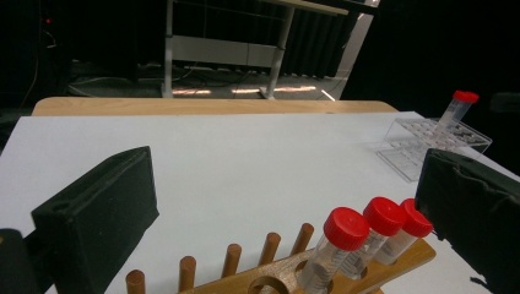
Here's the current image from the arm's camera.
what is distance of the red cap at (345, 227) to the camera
~13.1 cm.

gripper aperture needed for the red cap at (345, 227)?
~1.9 cm.

